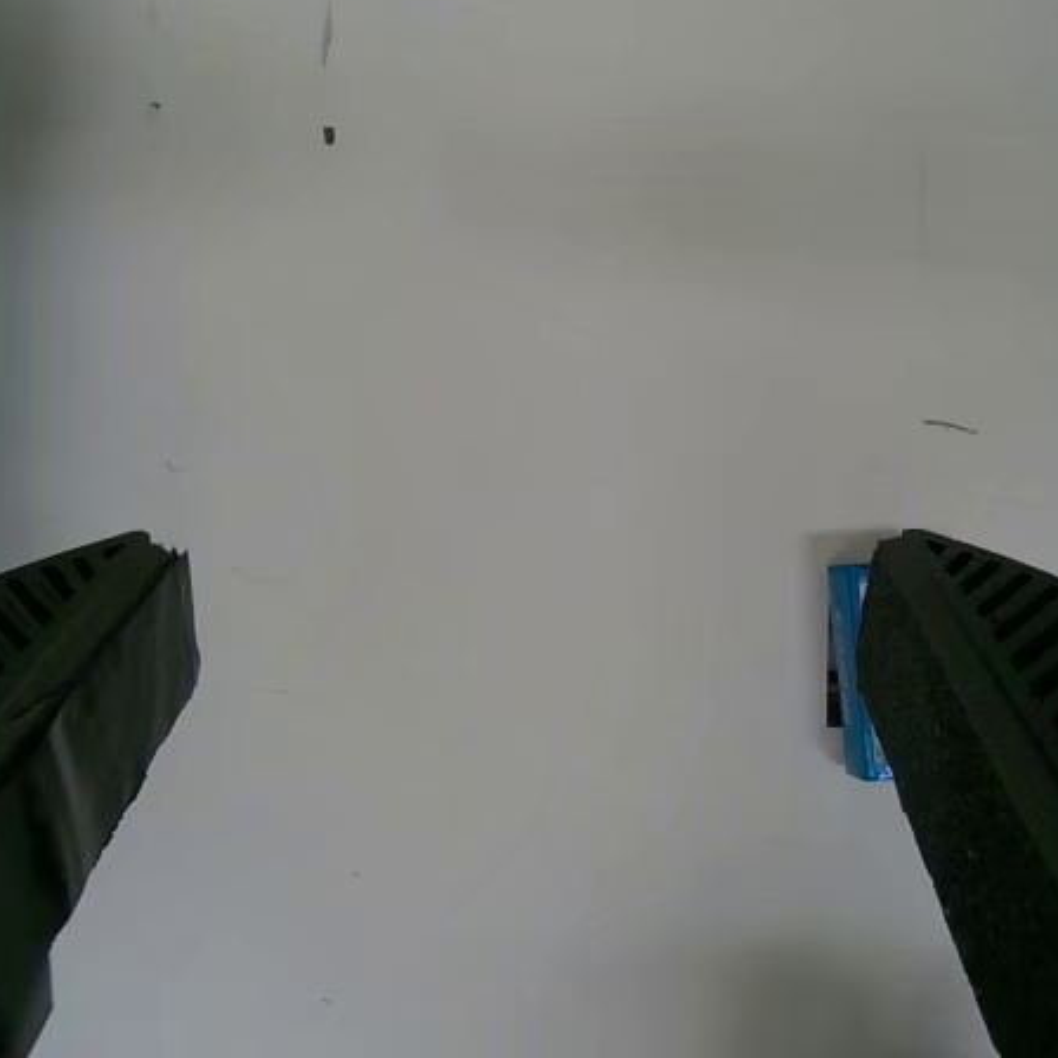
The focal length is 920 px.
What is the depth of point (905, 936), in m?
0.35
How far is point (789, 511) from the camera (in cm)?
35.3
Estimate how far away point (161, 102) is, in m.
0.32
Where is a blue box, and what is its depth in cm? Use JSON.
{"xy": [856, 761], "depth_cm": 33.5}
